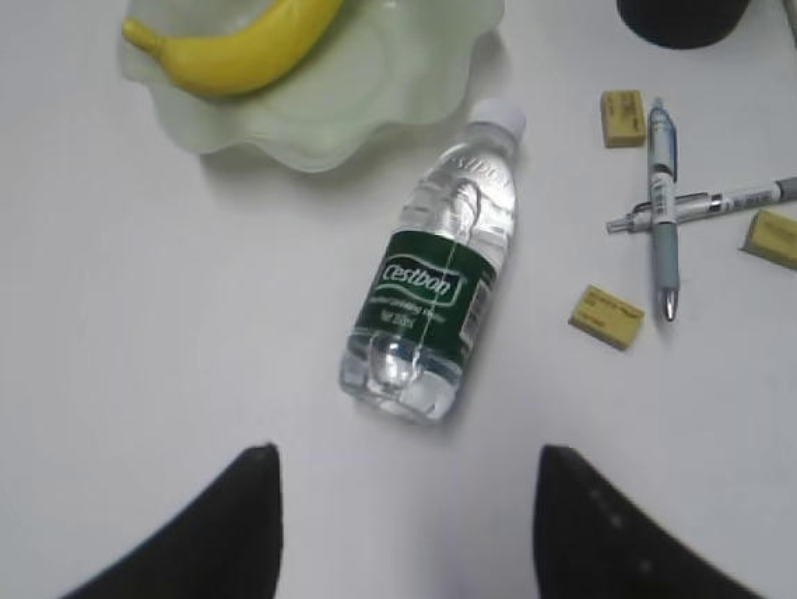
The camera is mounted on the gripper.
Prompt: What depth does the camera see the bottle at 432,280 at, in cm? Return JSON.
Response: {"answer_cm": 32.4}

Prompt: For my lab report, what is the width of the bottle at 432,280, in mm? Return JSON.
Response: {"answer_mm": 57}

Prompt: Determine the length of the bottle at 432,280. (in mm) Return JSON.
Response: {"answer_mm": 175}

